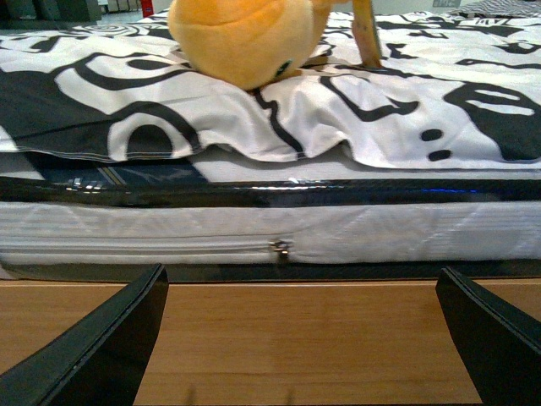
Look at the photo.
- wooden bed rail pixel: (304, 339)
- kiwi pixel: No kiwi in this image.
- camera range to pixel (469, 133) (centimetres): 22
